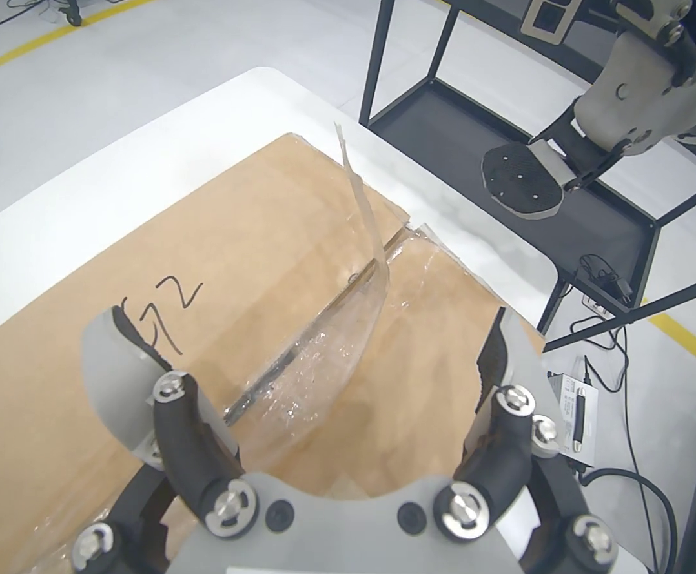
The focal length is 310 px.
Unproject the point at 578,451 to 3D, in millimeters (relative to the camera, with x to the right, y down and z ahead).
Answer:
(669, 474, 844)

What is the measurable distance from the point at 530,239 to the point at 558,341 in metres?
0.341

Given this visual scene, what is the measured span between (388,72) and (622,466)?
2.030m

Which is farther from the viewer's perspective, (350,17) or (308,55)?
(350,17)

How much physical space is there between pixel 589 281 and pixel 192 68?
72.84 inches

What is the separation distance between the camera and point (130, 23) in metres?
1.580

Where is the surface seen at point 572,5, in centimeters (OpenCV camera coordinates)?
(15.0, -18.8, 19.4)

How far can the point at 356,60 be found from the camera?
5.607 ft

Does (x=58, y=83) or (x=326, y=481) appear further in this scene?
(x=58, y=83)

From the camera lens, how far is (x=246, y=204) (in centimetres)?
20.2

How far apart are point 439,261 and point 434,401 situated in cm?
9.2

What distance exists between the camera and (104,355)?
75 mm

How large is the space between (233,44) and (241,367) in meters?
2.035

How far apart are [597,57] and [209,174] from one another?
592 millimetres

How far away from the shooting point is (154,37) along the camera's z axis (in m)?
1.550

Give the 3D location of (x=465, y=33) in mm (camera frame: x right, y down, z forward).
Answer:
(790, -1698, 2040)

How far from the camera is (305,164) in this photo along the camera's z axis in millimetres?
226

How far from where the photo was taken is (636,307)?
0.670 meters

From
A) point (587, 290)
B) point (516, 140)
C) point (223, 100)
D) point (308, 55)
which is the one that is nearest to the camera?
point (223, 100)

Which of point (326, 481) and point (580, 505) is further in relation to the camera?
point (326, 481)

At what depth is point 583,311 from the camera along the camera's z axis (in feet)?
3.739

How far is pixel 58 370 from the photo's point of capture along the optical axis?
14.1 cm

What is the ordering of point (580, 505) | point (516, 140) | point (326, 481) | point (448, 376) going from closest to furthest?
point (580, 505) → point (326, 481) → point (448, 376) → point (516, 140)
